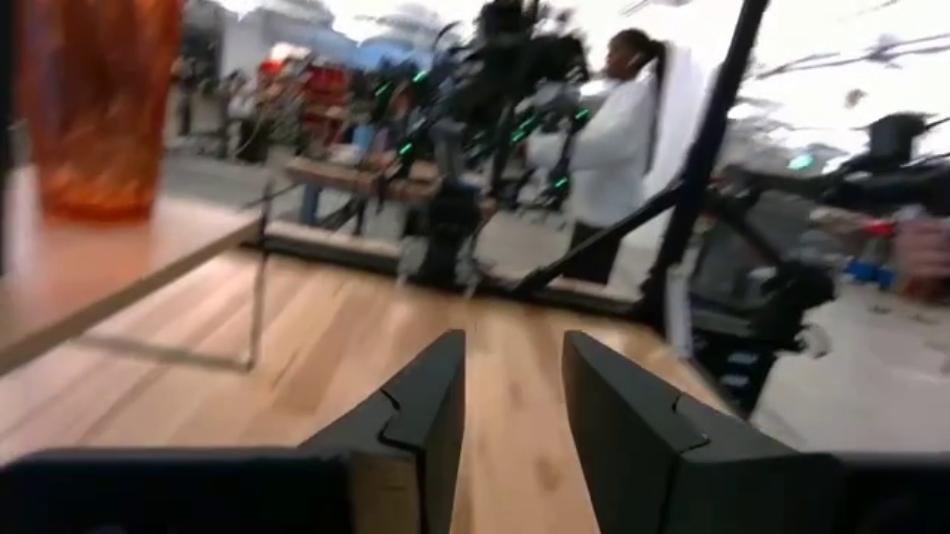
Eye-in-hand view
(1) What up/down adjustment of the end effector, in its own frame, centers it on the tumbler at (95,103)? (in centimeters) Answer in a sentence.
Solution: The up/down move of the end effector in its own frame that lines it up with the tumbler at (95,103) is 5.3 cm up.
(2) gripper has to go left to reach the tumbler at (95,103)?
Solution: yes
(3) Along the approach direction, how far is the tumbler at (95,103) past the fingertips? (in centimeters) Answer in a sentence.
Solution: The forward offset of the tumbler at (95,103) from the gripper's fingertips along the gripper's pointing direction is 20.2 cm.
